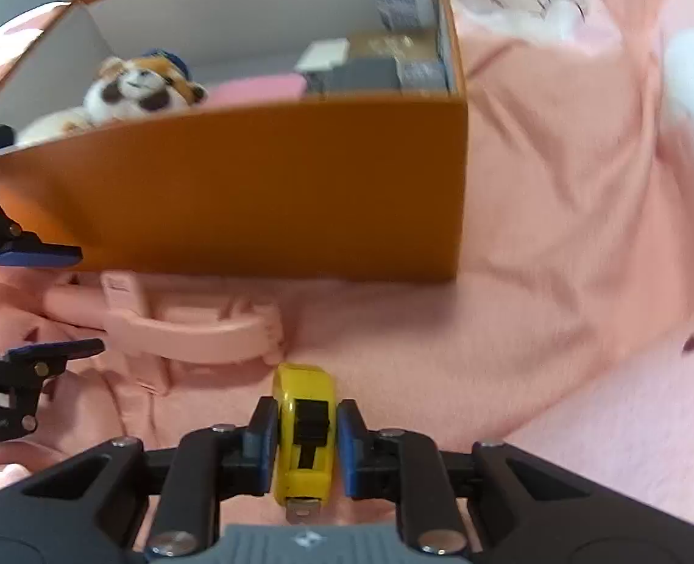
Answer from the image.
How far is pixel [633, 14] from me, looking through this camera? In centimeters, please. 29.1 centimeters
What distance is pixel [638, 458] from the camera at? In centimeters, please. 11.6 centimeters
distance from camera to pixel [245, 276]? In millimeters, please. 235 millimeters
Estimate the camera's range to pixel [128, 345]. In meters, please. 0.225 meters
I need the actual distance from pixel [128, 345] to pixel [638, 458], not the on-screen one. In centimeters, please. 23.8 centimeters
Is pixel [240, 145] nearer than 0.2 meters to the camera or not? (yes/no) yes
